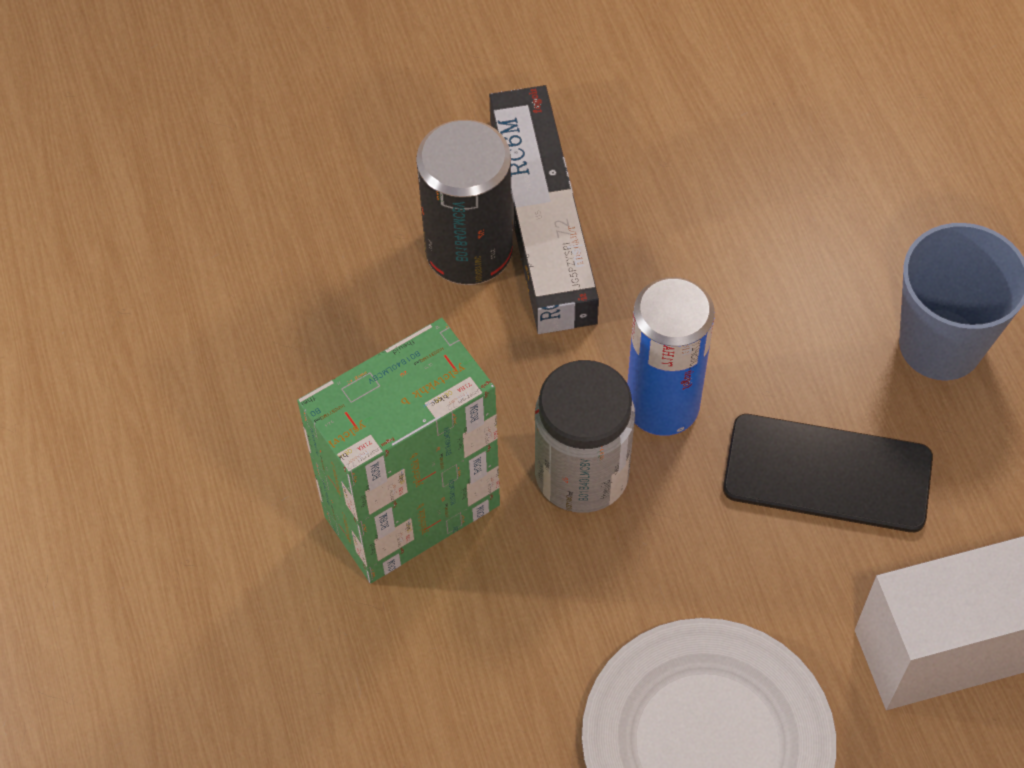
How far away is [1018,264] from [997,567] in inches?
9.17

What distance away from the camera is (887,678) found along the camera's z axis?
3.890 feet

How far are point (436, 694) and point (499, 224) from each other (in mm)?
338

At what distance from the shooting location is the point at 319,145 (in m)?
1.438

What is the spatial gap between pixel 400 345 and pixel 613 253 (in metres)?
0.287

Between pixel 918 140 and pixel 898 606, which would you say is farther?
pixel 918 140

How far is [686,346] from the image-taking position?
47.13 inches

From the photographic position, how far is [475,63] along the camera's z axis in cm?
147.7

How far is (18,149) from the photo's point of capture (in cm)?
144.0

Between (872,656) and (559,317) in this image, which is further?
(559,317)

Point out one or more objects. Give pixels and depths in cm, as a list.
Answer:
- phone (829, 473): 128.3 cm
- can (669, 354): 120.5 cm

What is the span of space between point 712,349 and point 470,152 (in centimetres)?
23.0

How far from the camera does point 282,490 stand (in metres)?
1.291

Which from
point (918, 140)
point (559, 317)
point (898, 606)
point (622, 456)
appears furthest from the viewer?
point (918, 140)

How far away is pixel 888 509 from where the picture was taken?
4.164 ft

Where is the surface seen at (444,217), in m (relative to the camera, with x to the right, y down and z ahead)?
(-0.048, -0.118, 1.297)

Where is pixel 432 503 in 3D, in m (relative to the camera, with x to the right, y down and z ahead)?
(-0.052, 0.079, 1.213)

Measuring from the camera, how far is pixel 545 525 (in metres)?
1.275
